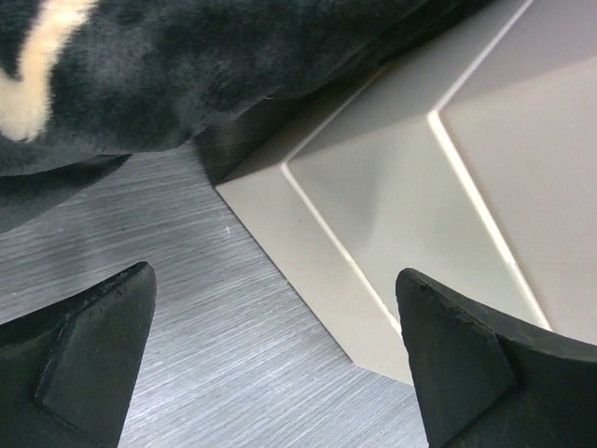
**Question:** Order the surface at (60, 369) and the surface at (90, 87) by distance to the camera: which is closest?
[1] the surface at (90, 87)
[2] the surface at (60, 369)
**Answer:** [2] the surface at (60, 369)

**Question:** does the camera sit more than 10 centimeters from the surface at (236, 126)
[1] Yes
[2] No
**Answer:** [1] Yes

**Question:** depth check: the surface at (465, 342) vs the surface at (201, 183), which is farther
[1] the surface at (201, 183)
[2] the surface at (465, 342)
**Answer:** [1] the surface at (201, 183)

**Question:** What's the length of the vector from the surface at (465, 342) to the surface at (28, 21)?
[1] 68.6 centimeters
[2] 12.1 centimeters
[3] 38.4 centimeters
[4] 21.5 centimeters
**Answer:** [2] 12.1 centimeters

